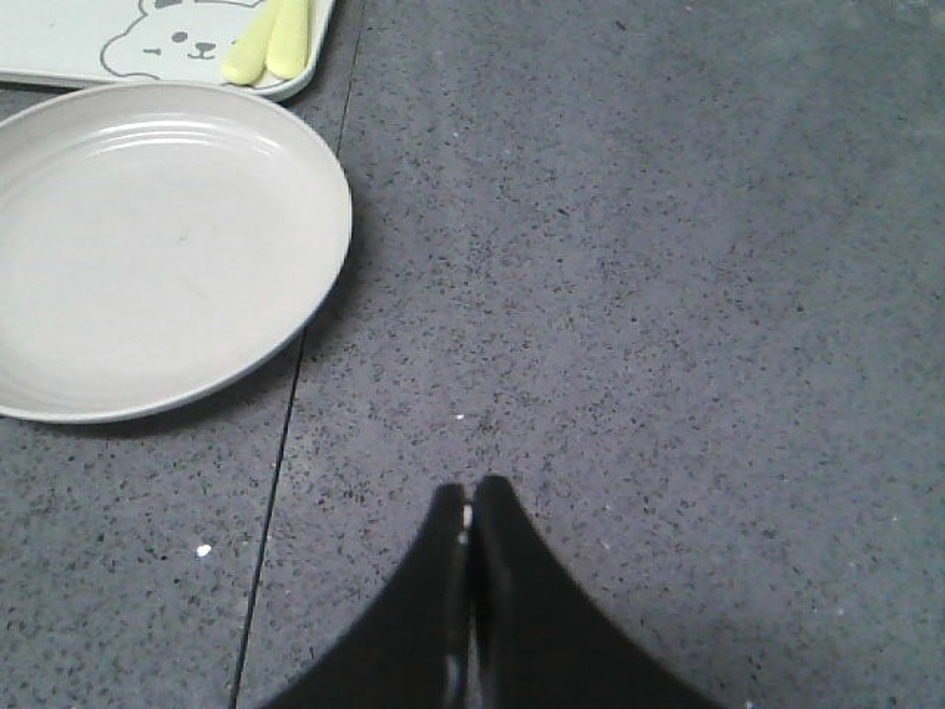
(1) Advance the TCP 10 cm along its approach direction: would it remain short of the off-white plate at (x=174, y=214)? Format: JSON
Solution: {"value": true}
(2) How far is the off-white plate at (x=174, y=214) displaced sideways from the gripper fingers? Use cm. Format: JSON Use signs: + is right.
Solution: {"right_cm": -15.1}
